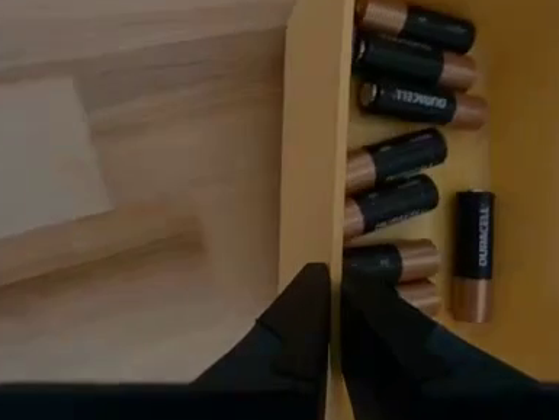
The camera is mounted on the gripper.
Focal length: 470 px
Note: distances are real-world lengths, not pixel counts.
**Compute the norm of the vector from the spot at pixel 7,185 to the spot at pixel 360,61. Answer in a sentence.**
The direct distance between the spot at pixel 7,185 and the spot at pixel 360,61 works out to 4.6 in.

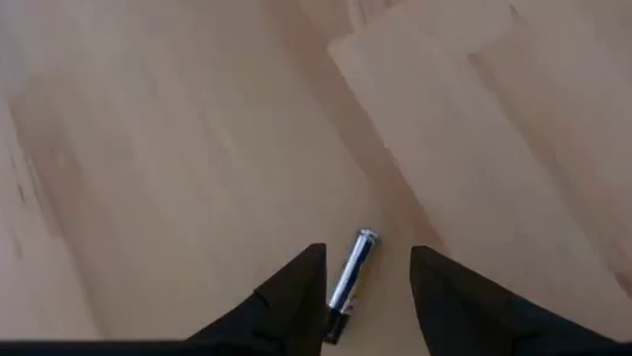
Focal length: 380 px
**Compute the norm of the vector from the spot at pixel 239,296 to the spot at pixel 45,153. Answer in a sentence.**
The direct distance between the spot at pixel 239,296 and the spot at pixel 45,153 works out to 4.3 in.

